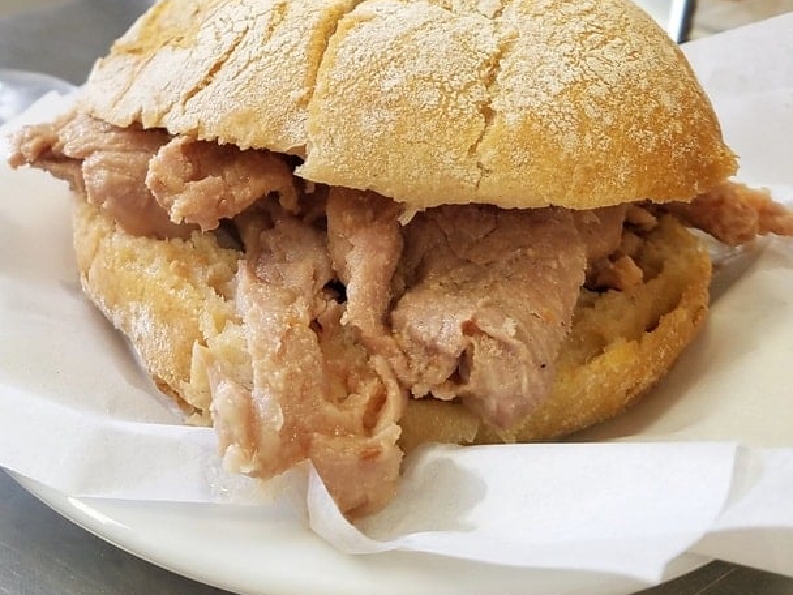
Estimate the camera's range to the flour dusted crust @ (423,73).
Answer:
About 30.5cm.
